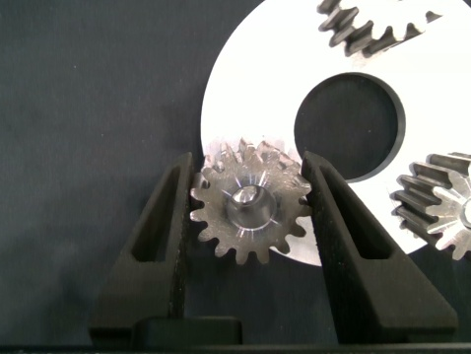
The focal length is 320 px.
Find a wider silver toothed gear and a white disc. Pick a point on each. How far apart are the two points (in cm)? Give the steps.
Wider silver toothed gear: pixel (371, 24), depth ≈ 11.1 cm
White disc: pixel (439, 73), depth ≈ 13.8 cm
Offset in the image plane ≈ 4.3 cm
Depth offset = 13.8 - 11.1 = 2.7 cm
Total distance = sqrt(offset in the image plane^2 + depth offset^2) = sqrt(4.3^2 + 2.7^2) = 5.1 cm
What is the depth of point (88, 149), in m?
0.166
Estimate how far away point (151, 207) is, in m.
0.093
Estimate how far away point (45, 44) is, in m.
0.158
